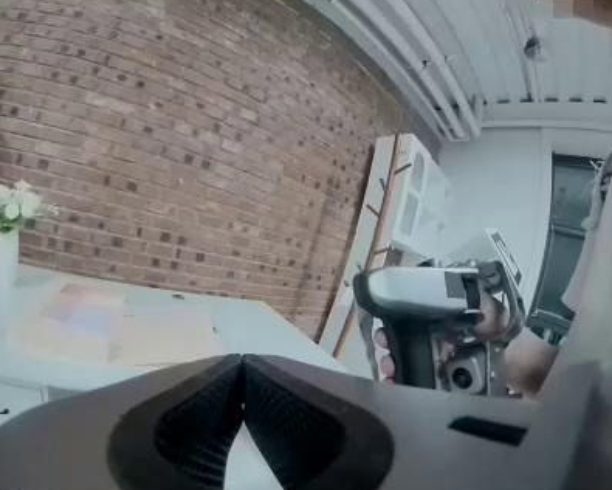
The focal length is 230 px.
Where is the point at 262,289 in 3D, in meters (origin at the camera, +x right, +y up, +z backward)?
(-0.234, -0.247, -1.264)

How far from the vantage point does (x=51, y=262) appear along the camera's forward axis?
56.2 centimetres

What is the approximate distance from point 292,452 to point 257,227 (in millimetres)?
1133

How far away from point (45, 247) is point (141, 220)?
0.41 metres

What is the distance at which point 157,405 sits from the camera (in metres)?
0.05

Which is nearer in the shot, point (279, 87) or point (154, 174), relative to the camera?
point (154, 174)

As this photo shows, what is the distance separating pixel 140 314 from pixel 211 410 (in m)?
0.74

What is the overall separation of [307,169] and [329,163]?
0.603 feet

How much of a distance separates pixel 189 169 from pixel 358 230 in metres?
1.11

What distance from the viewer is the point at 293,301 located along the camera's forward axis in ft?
4.72

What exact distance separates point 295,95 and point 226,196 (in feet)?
2.27

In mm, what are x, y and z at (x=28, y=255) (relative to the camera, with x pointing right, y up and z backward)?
(-1030, -44, -492)

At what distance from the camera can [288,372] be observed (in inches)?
3.43

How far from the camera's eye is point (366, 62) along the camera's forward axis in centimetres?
152.7

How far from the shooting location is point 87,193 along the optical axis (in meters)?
0.62

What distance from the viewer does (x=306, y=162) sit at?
1.29 m

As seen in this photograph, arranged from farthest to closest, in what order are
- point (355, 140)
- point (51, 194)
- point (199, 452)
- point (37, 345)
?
point (355, 140) → point (51, 194) → point (37, 345) → point (199, 452)

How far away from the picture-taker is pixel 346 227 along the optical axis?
162.1 centimetres

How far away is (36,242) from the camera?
0.51 metres

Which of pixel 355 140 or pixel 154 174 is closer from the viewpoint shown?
pixel 154 174

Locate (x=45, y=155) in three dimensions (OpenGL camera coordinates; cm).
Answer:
(-92.3, 34.1, -48.3)

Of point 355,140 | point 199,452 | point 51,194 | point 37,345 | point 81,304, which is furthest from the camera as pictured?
point 355,140

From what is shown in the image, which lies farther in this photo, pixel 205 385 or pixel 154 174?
pixel 154 174
